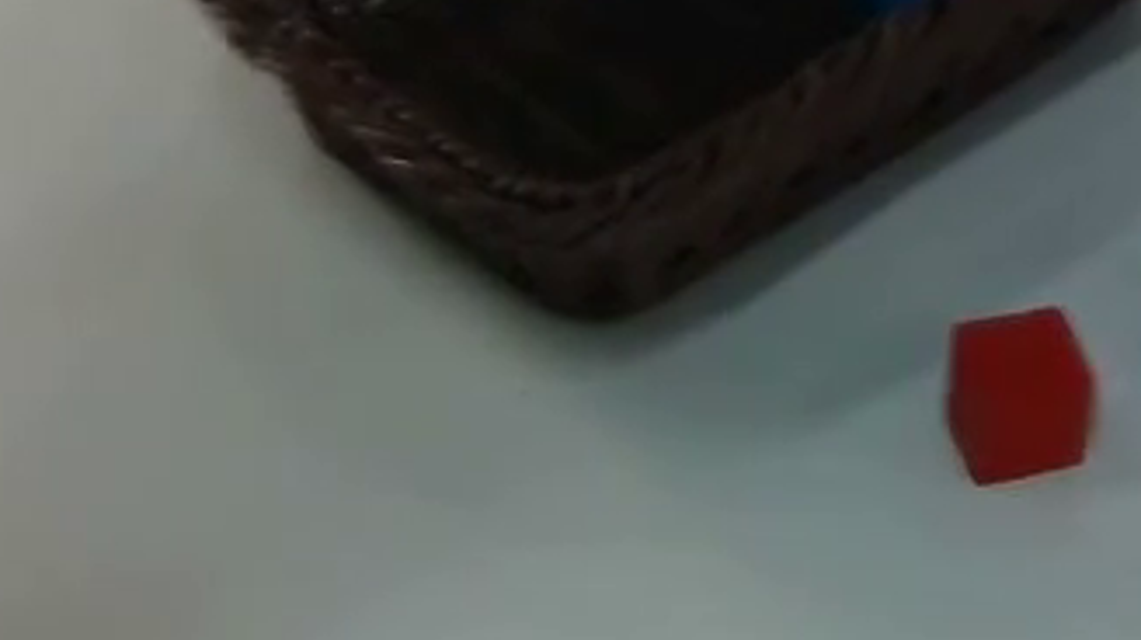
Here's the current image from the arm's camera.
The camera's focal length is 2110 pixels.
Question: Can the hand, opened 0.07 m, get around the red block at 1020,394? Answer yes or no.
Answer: Yes.

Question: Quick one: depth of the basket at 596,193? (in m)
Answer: The z-distance from the camera to the basket at 596,193 is 0.509 m.

